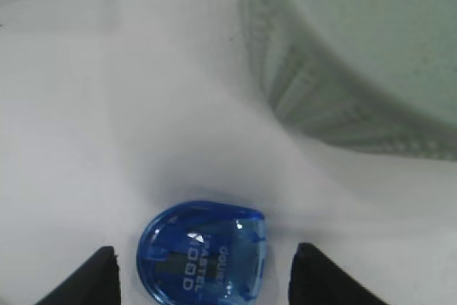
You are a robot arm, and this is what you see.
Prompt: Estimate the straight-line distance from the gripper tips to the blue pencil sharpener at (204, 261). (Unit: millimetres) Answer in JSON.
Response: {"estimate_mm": 2}

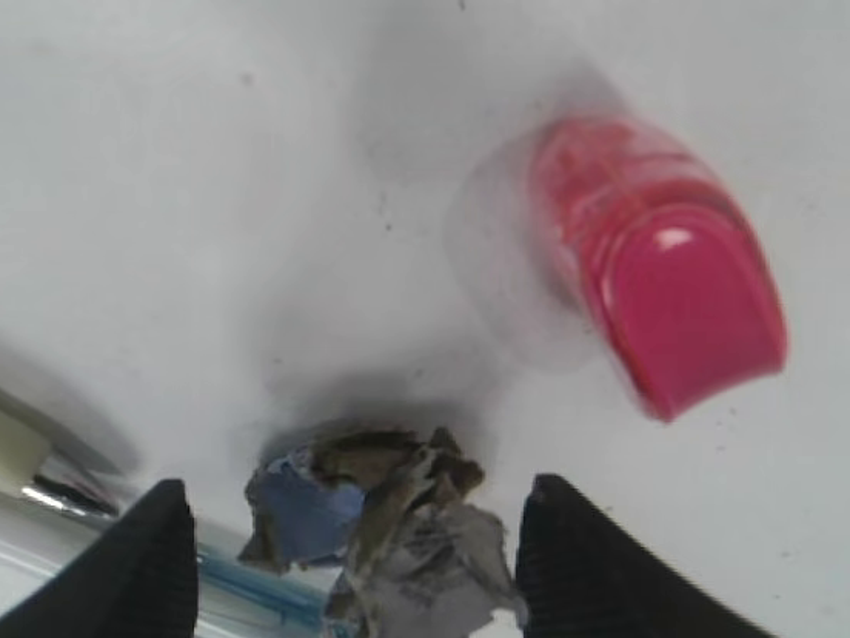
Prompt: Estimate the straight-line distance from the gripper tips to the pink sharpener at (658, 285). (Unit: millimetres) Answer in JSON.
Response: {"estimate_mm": 60}

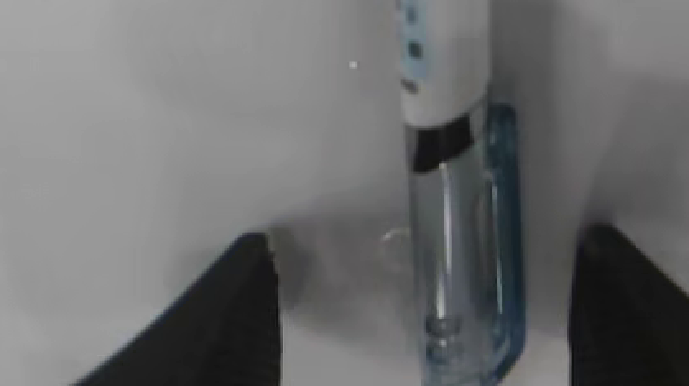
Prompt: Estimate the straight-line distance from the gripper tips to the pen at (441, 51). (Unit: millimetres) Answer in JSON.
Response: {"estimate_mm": 38}

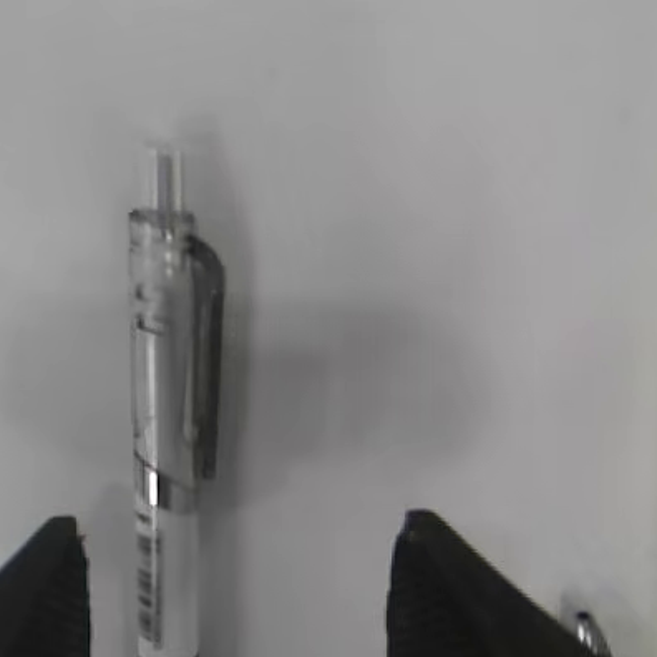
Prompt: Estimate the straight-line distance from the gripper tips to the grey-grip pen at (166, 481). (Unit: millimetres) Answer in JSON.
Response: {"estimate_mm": 26}

